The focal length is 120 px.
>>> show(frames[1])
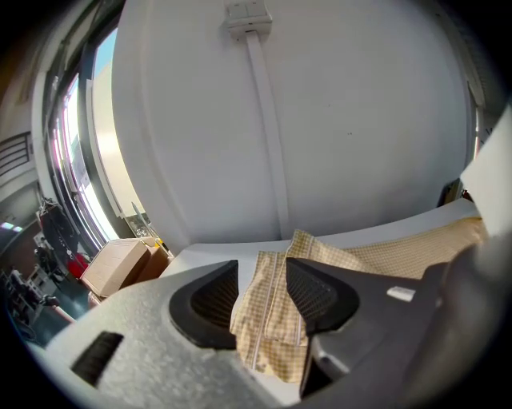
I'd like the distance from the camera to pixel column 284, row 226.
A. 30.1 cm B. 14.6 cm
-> A
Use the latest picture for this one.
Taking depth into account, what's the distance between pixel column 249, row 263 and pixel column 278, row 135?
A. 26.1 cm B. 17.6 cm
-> A
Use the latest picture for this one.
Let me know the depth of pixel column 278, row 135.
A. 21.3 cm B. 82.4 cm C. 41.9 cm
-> A
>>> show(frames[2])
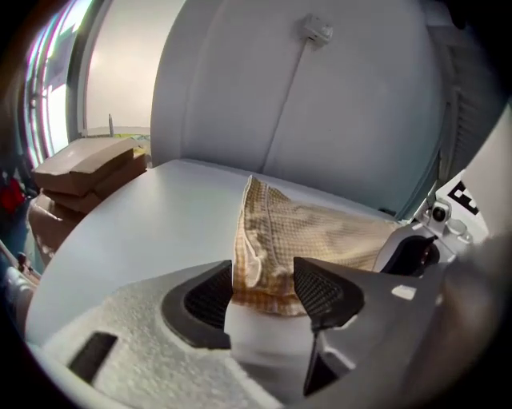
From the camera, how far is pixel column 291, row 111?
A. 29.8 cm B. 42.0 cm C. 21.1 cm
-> A
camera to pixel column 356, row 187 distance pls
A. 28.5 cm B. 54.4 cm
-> B
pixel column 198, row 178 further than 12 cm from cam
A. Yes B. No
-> A
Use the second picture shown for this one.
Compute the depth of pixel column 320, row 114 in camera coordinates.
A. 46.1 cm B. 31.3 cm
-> B
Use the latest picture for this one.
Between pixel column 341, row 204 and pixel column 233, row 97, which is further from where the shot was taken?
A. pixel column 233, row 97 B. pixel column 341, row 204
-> B
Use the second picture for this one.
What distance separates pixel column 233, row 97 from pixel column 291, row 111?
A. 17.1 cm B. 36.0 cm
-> A
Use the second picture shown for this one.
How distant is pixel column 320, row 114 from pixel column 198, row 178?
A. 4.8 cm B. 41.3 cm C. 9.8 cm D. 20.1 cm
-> B
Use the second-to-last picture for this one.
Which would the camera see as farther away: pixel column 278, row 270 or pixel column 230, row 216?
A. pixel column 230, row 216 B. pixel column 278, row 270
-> A
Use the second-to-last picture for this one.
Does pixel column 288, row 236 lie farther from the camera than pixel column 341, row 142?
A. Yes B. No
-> A
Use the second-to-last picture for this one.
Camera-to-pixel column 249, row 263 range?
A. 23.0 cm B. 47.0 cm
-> A
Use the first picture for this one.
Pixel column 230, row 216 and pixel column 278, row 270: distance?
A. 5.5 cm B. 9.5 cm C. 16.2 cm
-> C
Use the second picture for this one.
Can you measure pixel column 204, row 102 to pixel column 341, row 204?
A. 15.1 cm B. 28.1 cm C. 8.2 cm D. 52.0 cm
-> D
